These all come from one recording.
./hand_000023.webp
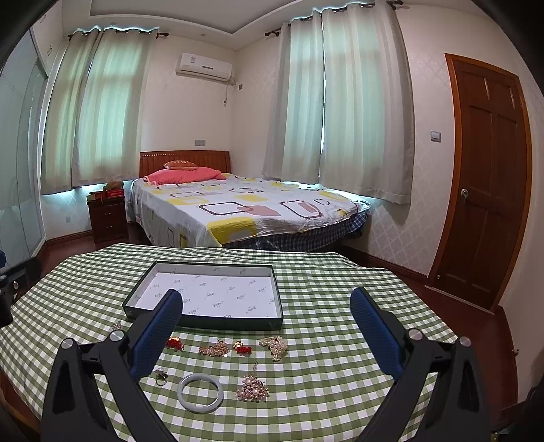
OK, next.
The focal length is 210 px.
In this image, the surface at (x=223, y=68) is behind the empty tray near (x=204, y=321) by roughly 7 feet.
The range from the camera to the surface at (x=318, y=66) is 5 feet.
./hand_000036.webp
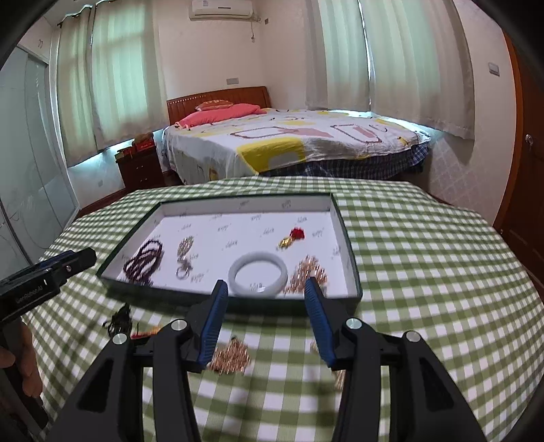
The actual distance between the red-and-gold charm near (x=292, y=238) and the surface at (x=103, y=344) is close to 1 foot.
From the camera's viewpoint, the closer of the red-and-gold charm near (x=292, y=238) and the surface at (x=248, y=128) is the red-and-gold charm near (x=292, y=238).
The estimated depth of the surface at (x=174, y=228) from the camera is 1 foot.
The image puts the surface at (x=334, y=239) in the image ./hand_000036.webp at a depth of 1 foot.
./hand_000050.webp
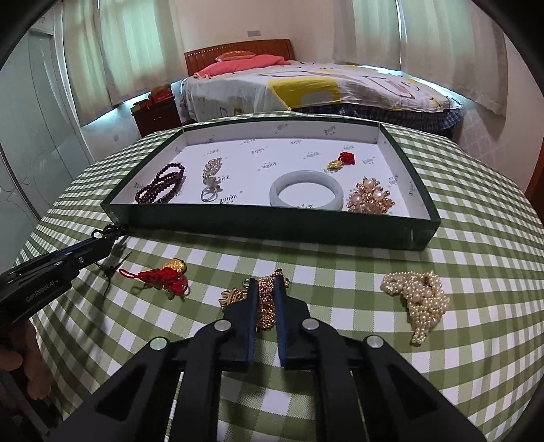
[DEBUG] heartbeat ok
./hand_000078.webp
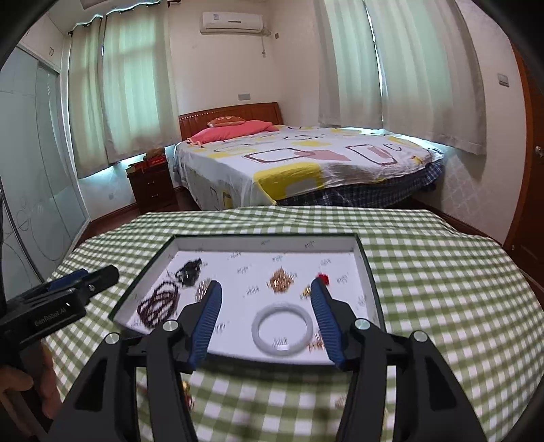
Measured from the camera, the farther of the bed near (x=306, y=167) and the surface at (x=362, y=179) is the surface at (x=362, y=179).
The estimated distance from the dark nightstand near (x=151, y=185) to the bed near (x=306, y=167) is 6 feet.
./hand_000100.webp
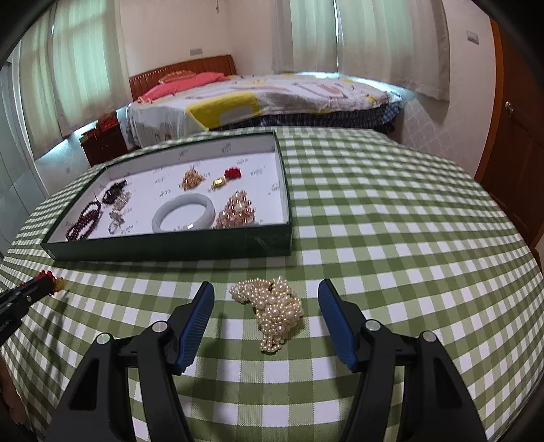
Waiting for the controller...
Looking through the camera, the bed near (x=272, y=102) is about 2 feet away.
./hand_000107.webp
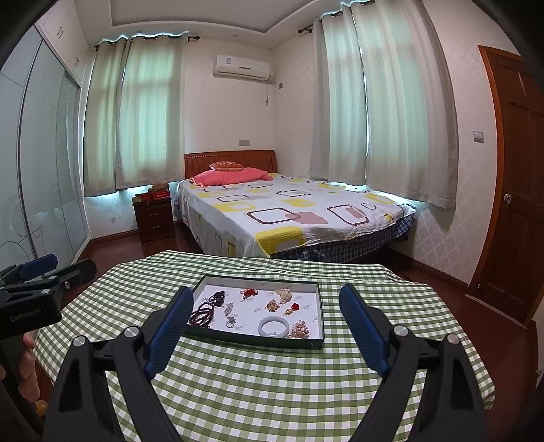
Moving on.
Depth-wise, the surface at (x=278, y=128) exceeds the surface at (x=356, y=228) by 6 feet.
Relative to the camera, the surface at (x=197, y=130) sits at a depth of 8 feet.
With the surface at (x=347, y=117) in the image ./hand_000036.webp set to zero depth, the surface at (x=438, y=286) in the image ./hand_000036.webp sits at -4 feet.
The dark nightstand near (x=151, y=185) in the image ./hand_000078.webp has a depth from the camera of 6 feet.
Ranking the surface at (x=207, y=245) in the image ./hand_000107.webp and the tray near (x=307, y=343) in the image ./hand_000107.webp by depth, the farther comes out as the surface at (x=207, y=245) in the image ./hand_000107.webp.
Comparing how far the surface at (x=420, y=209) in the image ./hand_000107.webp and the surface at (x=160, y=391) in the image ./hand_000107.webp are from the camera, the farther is the surface at (x=420, y=209) in the image ./hand_000107.webp.
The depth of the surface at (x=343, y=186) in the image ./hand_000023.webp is 6 feet.
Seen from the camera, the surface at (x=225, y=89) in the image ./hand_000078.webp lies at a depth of 7 feet.
